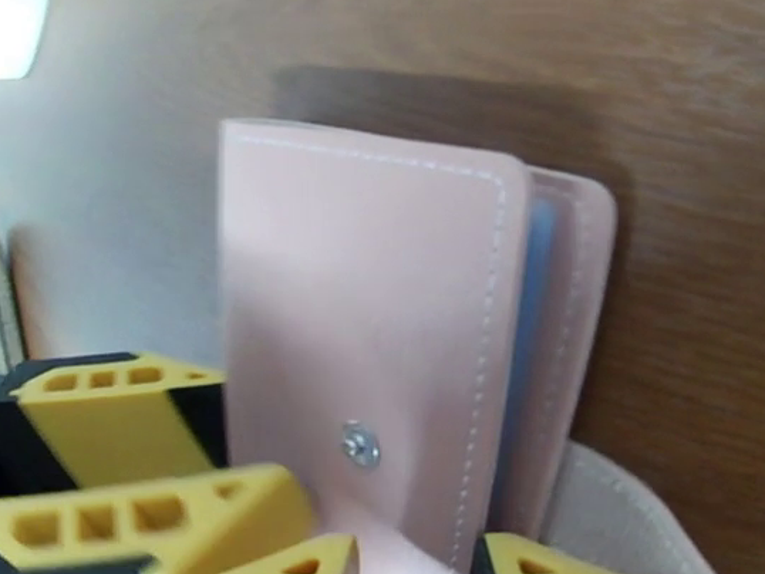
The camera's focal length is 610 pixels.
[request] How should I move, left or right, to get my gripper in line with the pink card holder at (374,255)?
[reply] Left.
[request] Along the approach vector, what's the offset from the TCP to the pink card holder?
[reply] About 0.9 inches along the axis.
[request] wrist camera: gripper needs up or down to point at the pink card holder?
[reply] It has to go up to point at the pink card holder.
